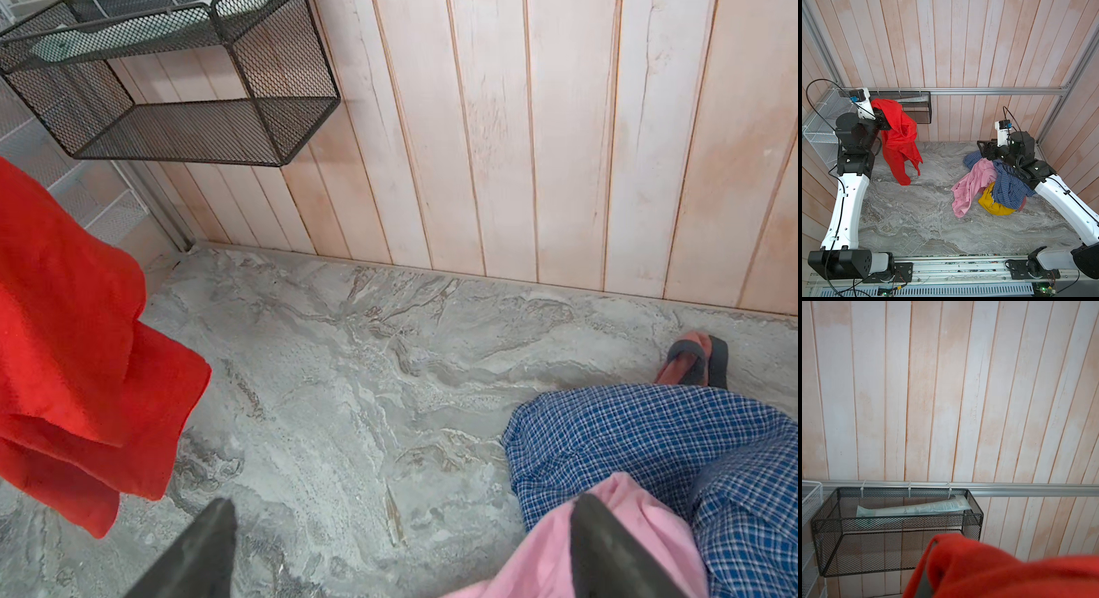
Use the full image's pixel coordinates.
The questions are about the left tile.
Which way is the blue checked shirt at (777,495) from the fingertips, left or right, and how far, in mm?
Right: 210 mm.

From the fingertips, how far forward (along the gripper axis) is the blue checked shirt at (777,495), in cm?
11.2 cm.

